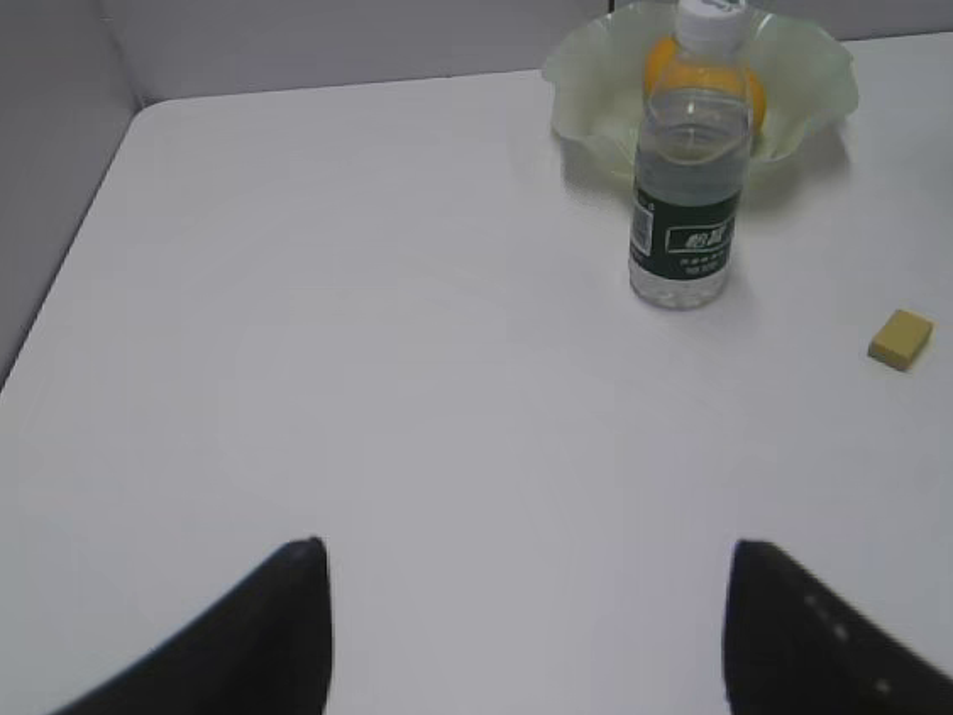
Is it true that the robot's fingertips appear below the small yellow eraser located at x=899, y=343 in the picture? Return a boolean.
True.

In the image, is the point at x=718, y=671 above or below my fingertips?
Below.

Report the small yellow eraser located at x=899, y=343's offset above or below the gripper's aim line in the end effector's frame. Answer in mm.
Down: 72 millimeters.

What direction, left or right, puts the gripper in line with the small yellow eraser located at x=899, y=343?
Right.

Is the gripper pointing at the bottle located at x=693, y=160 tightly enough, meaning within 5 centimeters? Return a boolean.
False

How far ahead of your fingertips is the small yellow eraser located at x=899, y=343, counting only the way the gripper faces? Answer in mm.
~326 millimeters.

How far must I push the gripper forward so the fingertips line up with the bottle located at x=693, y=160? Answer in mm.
~332 millimeters.

